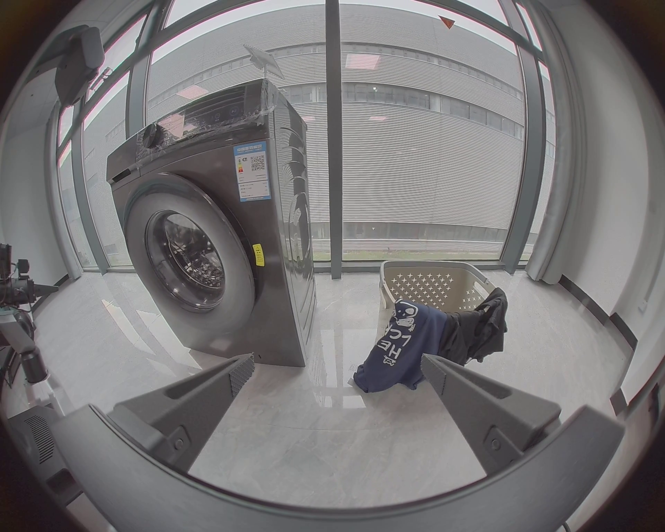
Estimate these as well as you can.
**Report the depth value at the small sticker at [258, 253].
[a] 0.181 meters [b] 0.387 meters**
b

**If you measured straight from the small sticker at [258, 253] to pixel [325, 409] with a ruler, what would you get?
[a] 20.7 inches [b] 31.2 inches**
a

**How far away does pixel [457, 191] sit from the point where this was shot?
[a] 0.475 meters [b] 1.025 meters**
b

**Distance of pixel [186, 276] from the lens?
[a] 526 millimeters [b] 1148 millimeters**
a

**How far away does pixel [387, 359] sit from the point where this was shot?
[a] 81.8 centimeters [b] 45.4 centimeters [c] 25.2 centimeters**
b

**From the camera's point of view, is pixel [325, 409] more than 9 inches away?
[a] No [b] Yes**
b

